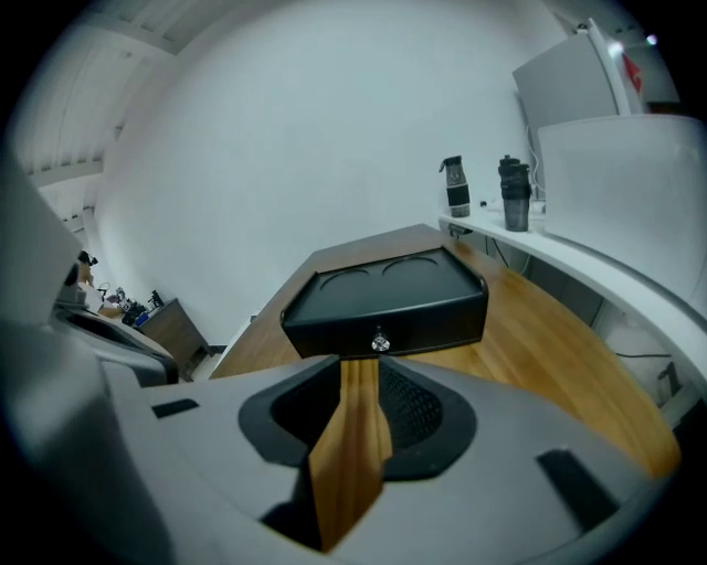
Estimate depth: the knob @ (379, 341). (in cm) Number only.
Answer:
17.2
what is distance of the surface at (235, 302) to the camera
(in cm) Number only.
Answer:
107.3
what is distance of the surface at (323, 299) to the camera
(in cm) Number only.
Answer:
22.5
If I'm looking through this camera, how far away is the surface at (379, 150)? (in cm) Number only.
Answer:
63.6
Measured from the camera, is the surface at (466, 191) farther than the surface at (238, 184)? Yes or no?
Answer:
No.
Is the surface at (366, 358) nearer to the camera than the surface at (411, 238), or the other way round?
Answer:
surface at (366, 358)
